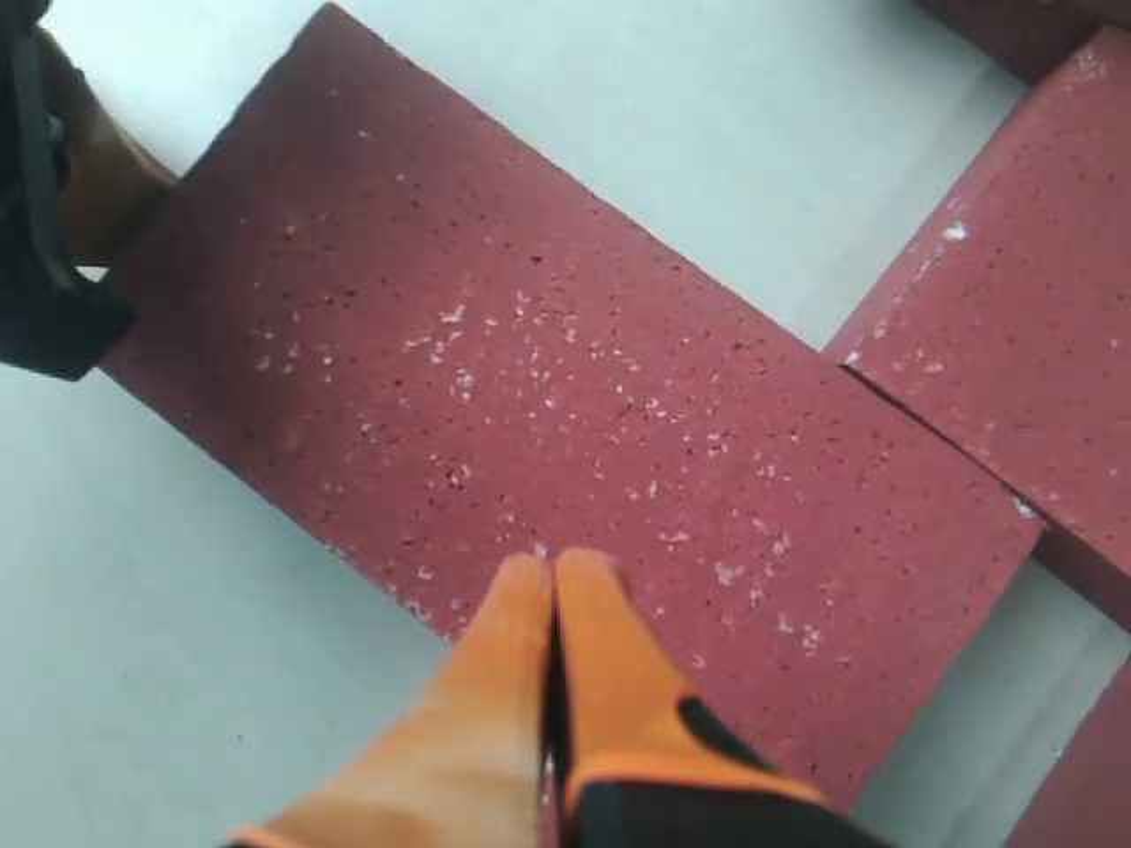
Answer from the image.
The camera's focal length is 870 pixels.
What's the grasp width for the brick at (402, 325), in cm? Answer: Something like 11.4 centimeters.
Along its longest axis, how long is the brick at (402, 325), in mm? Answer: I'd put the brick at (402, 325) at 233 millimeters.
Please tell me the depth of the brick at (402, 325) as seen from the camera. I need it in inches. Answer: The camera is 9.0 inches from the brick at (402, 325).
